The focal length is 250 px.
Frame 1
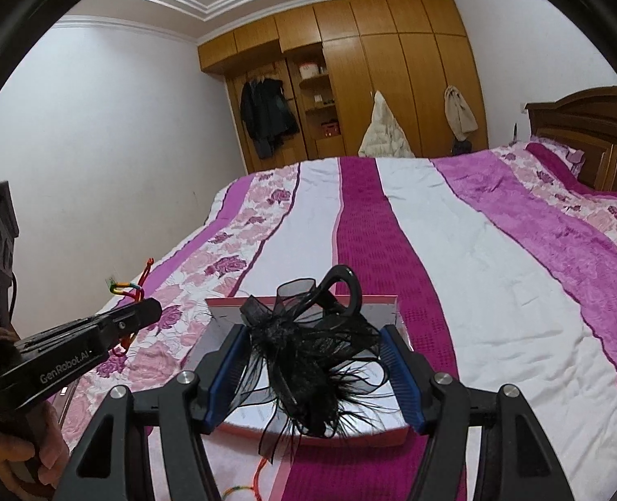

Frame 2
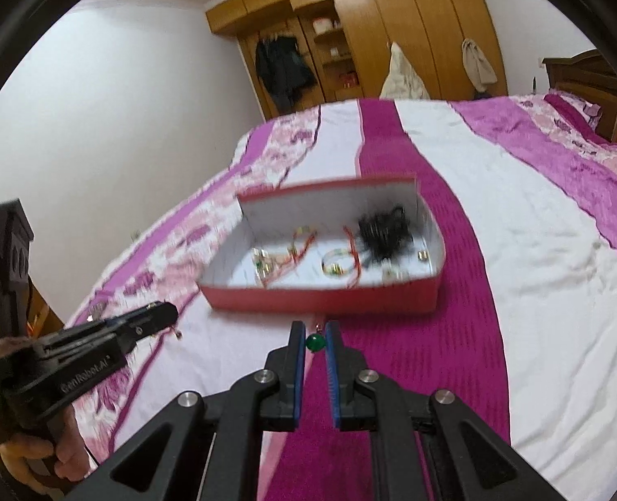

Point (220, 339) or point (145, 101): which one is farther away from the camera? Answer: point (145, 101)
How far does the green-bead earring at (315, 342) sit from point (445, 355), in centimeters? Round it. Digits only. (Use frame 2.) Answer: 14
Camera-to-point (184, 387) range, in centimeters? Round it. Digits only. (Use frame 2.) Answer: 22
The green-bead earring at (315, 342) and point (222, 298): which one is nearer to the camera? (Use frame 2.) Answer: green-bead earring at (315, 342)
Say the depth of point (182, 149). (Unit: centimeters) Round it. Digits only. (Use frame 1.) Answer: 205
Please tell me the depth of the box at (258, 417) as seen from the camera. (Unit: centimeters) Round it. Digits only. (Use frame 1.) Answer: 24
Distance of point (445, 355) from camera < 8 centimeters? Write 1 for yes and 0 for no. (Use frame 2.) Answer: 0
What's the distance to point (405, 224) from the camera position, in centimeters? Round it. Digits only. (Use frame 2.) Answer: 29
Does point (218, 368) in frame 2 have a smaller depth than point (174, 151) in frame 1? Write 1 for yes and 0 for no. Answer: 1
